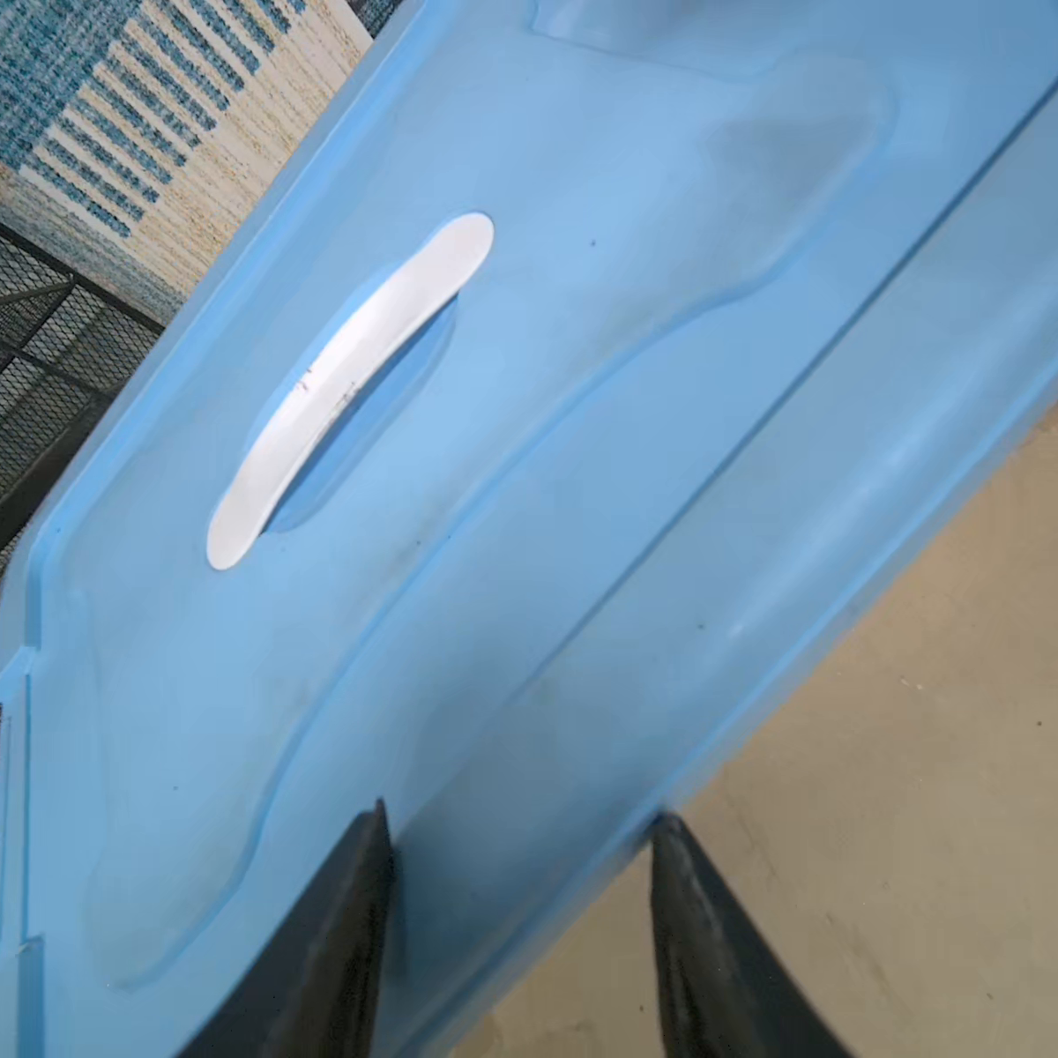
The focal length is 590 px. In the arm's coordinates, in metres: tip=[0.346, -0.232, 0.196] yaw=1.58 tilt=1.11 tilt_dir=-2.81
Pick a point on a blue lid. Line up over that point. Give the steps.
Blue lid: pixel (828, 218)
Spot straight below the gripper: (515, 853)
Gap right in the picture ≈ 0.070 m
Gap up in the picture ≈ 0.086 m
Picture right, in the arm's axes = (cos(yaw), sin(yaw)) = (cos(1.58), sin(1.58)) = (-0.009, 1.000)
Picture up, in the arm's axes = (-sin(yaw), cos(yaw)) = (-1.000, -0.009)
Move = gap right · picture right + gap up · picture up = 0.070 · (-0.009, 1.000) + 0.086 · (-1.000, -0.009) = (-0.087, 0.069) m
Target = tip + move = (0.346, -0.232) + (-0.087, 0.069) = (0.259, -0.163) m
Length of the move = √((-0.087)² + 0.069²) = 0.111 m
Lined up before moving (within 0.02 m)? 0.111 ≥ 0.02, so no
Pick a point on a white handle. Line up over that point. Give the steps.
White handle: pixel (434, 273)
Spot straight below the gripper: (515, 853)
Gap right in the picture ≈ -0.021 m
Gap up in the picture ≈ 0.135 m
Picture right, in the arm's axes = (cos(yaw), sin(yaw)) = (cos(1.58), sin(1.58)) = (-0.009, 1.000)
Picture up, in the arm's axes = (-sin(yaw), cos(yaw)) = (-1.000, -0.009)
Move = gap right · picture right + gap up · picture up = -0.021 · (-0.009, 1.000) + 0.135 · (-1.000, -0.009) = (-0.135, -0.022) m
Target = tip + move = (0.346, -0.232) + (-0.135, -0.022) = (0.211, -0.254) m
Length of the move = √((-0.135)² + (-0.022)²) = 0.137 m
Lined up before moving (within 0.02 m)? 0.137 ≥ 0.02, so no
